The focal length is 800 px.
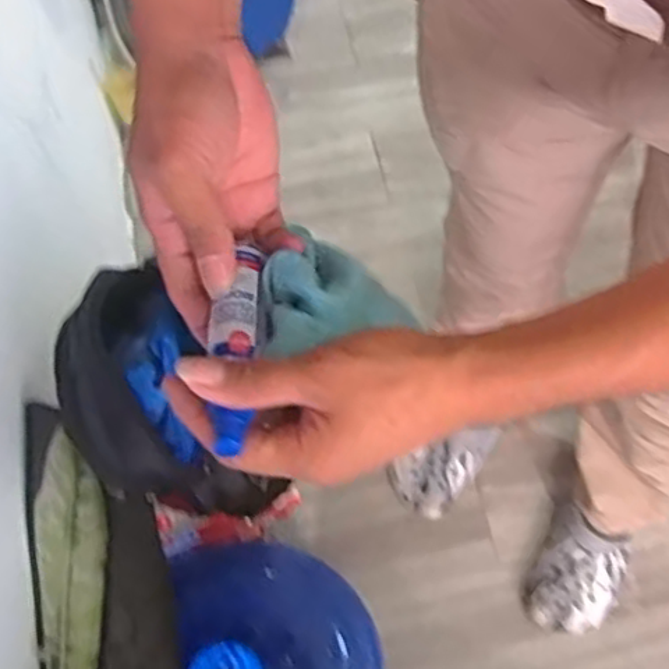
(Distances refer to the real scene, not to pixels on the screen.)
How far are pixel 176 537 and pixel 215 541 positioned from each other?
43 millimetres

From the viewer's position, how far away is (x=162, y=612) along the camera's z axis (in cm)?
67.7

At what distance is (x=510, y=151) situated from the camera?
0.635m

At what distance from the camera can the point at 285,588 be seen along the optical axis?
2.601 feet

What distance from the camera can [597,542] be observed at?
3.293 feet

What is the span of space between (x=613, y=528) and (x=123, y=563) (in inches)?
24.79

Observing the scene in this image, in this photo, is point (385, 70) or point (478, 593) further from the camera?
point (385, 70)

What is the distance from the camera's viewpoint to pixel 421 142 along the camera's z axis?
1356 millimetres

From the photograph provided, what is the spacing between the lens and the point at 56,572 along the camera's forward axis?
0.671m

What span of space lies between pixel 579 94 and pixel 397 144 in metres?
0.851

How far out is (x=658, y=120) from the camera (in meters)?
0.508

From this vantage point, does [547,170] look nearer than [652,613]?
Yes

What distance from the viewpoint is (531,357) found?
1.189 feet

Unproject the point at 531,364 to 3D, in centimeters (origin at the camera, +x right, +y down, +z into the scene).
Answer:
(9.0, 1.4, 36.1)

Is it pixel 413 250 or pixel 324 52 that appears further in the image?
pixel 324 52

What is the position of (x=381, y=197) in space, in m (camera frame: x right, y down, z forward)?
(0.078, -0.223, 1.329)

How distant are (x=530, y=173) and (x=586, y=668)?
698 millimetres

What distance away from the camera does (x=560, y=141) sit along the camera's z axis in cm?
63.0

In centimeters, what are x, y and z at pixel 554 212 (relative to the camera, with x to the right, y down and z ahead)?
(19.1, -10.5, 69.4)

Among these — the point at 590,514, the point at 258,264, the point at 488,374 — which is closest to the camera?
the point at 488,374

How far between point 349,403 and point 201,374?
0.226 ft

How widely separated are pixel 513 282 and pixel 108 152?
0.709 meters

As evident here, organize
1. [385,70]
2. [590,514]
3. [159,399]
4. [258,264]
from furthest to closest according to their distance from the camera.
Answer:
[385,70], [590,514], [159,399], [258,264]
